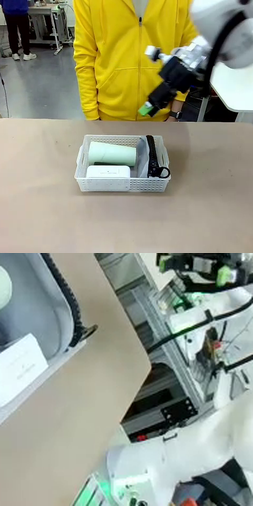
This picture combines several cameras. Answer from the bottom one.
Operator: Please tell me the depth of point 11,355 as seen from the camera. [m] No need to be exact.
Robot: About 0.50 m.
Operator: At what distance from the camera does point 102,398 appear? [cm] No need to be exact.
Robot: About 83 cm.
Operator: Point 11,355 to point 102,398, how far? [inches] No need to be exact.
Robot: About 14 in.
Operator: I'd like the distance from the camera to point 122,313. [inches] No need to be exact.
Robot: About 43 in.
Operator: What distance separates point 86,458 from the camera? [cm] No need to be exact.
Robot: About 71 cm.
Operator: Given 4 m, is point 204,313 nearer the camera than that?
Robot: Yes.
